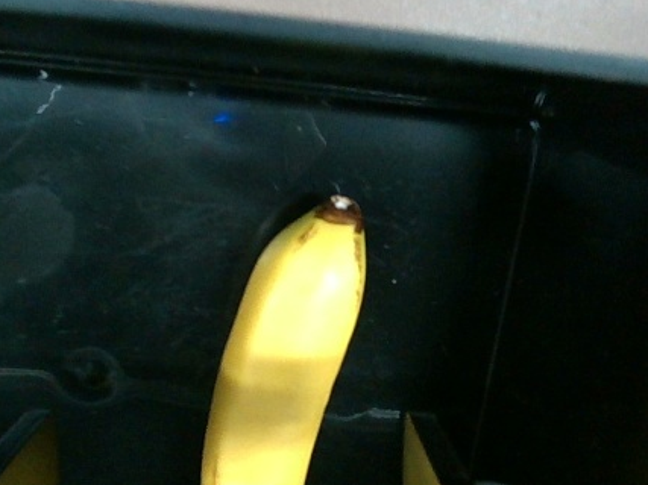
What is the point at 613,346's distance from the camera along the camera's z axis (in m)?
0.172

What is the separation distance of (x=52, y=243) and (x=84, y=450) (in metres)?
0.082

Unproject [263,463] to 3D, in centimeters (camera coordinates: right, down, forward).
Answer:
(-1.9, 6.7, 18.0)

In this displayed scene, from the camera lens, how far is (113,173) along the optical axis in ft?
0.635

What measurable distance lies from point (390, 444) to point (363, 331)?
0.158 ft

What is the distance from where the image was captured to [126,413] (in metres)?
0.216

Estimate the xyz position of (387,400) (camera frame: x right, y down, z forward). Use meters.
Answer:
(0.024, 0.060, 0.227)

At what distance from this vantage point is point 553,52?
0.102 metres

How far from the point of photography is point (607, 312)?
175 mm

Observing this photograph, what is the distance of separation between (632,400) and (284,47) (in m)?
0.131

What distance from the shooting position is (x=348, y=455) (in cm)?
23.0

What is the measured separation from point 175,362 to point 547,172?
147mm

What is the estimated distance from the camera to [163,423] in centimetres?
21.9

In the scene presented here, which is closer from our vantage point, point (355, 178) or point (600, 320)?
point (600, 320)

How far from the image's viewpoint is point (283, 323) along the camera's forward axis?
0.567ft

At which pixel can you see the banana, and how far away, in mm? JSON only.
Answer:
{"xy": [287, 352], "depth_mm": 173}

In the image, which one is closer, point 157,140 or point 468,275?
point 157,140
